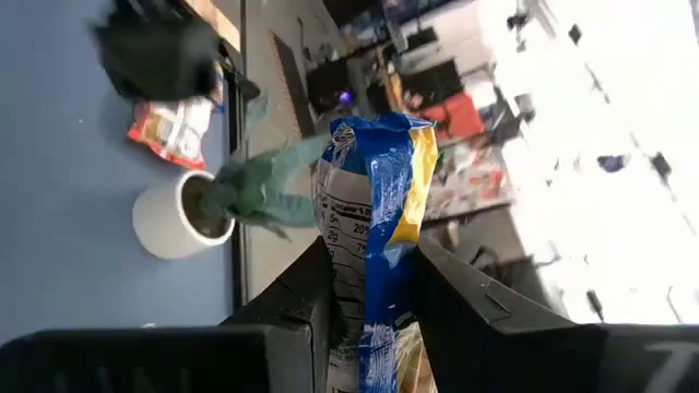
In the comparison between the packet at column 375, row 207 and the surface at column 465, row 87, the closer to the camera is the packet at column 375, row 207.
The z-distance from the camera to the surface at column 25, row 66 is 0.4 m.
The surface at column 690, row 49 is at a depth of 2.0 m.
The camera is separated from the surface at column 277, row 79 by 3.0 m.
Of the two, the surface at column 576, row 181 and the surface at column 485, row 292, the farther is the surface at column 576, row 181.
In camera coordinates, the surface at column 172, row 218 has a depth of 0.4 m.
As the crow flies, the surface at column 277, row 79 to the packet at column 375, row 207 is 3.2 m.
